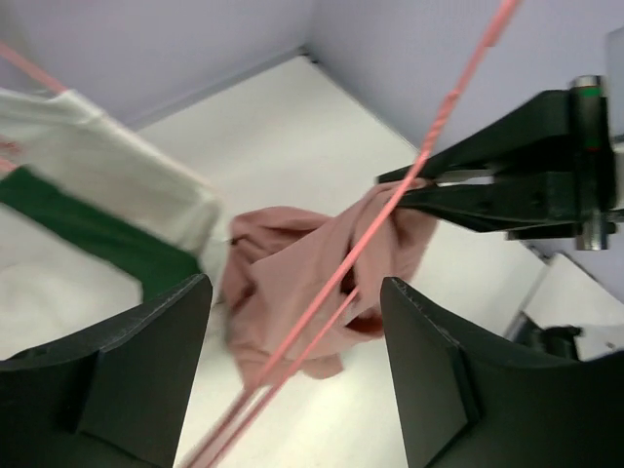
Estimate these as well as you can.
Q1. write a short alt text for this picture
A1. a robot wrist view of a crumpled pink cloth on a white surface, with a second black gripper reaching in from the right.

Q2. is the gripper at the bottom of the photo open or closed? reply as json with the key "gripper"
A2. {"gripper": "open"}

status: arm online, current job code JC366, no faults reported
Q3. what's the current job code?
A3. the current job code is JC366.

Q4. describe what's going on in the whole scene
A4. two black fingers poke in from the bottom edge, looking over a white surface with a crumpled pinkish cloth on it. another black gripper comes in from the right and is at the cloth, while long thin pink strands cut diagonally across the view. on the left there's some white and dark green material, and grey walls are behind it all.

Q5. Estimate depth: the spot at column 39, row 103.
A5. Approximately 28.3cm

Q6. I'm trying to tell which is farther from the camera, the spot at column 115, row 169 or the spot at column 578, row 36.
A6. The spot at column 578, row 36

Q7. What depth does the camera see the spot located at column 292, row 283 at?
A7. Approximately 36.6cm

